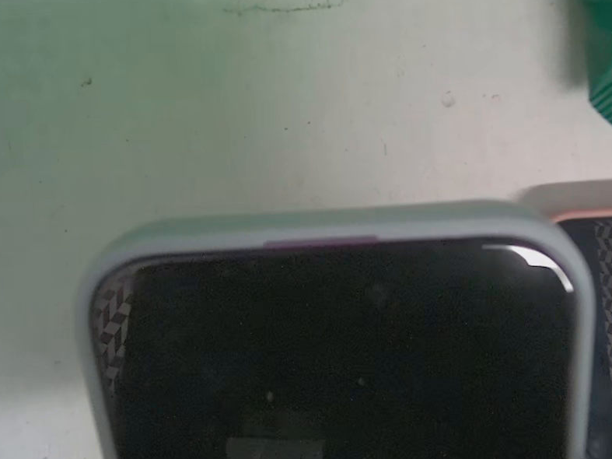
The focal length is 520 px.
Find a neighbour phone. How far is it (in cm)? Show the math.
Pixel: (340, 380)
Opposite edges: (98, 421), (584, 421)
Size in pixels = 584 - 98 = 486 px
Actual size ≈ 6.8 cm
Distance from the camera = focal length × actual size / size in pixels = 520 × 6.8 / 486 = 7.3 cm
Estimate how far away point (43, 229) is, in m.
0.144
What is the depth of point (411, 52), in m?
0.159
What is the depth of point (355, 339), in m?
0.070
